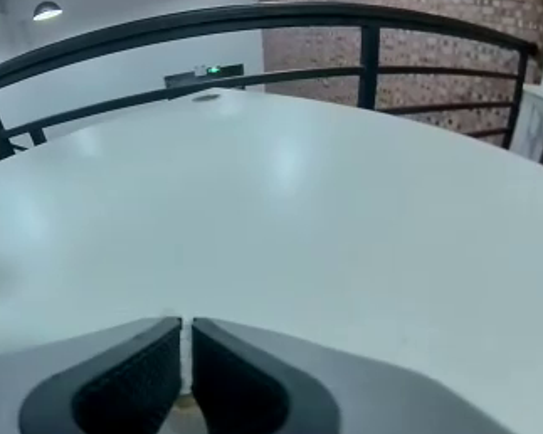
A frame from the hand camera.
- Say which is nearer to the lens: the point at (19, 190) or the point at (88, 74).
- The point at (19, 190)
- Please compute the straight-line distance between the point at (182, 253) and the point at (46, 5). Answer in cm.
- 506.9 cm
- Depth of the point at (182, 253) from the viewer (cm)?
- 16.8 cm
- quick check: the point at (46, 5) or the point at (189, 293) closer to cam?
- The point at (189, 293)
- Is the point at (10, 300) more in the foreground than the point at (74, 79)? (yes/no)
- Yes
